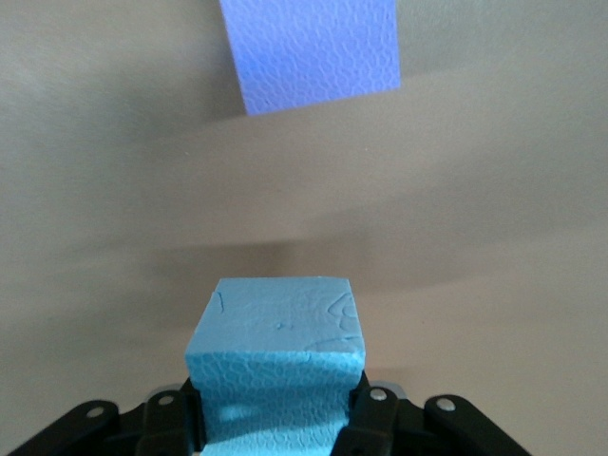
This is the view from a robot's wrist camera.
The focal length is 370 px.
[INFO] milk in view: nope
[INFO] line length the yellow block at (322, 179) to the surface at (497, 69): not in frame
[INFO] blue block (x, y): (275, 366)
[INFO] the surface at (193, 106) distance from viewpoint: 19.4 cm
